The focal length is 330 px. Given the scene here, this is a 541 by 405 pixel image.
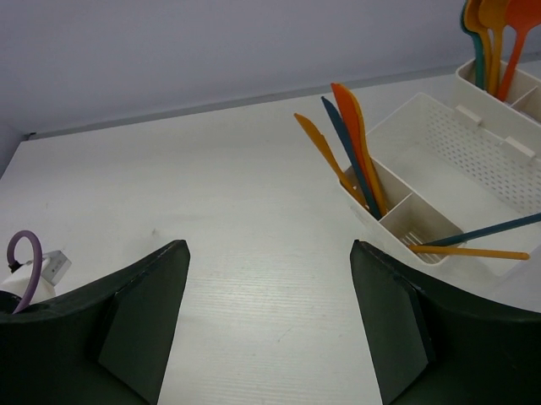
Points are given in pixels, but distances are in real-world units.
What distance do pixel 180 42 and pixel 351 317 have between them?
0.51 m

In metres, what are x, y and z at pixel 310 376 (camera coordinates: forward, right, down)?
(0.377, 0.049, 0.201)

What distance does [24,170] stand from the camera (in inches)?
29.97

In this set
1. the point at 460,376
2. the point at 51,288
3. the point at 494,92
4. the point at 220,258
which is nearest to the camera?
the point at 460,376

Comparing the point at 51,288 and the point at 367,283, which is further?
the point at 51,288

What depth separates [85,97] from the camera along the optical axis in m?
0.71

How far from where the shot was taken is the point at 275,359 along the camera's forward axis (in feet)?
1.31

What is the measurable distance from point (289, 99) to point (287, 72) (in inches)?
1.87

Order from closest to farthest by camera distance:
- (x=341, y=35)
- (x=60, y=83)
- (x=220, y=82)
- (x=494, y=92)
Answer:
(x=494, y=92), (x=341, y=35), (x=220, y=82), (x=60, y=83)

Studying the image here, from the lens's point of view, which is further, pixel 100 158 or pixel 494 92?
pixel 100 158

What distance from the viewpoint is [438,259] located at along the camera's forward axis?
11.65 inches

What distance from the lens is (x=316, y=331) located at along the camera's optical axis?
0.40 metres

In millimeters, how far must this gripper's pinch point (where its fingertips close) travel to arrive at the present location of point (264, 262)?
321

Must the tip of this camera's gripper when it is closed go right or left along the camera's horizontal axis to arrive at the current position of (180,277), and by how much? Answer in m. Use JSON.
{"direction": "left", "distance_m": 0.036}

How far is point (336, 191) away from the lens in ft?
1.58

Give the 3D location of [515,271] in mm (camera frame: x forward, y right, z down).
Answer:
(361, 272, 77)

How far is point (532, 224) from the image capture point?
1.234 feet

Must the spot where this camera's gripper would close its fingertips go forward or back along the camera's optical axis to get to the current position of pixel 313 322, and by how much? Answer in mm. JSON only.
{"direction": "forward", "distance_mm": 256}

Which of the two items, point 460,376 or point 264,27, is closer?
point 460,376

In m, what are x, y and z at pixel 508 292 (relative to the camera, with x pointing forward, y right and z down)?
(0.355, 0.260, 0.099)

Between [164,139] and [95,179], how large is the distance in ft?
0.54

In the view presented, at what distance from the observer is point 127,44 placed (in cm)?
58.2

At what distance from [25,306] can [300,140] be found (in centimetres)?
41.8

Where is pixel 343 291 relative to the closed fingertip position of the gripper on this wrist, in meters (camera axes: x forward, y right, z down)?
(0.262, 0.094, 0.091)

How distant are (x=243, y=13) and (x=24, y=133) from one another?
702mm

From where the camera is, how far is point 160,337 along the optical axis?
11.3 centimetres

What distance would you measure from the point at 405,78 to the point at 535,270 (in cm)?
34.7
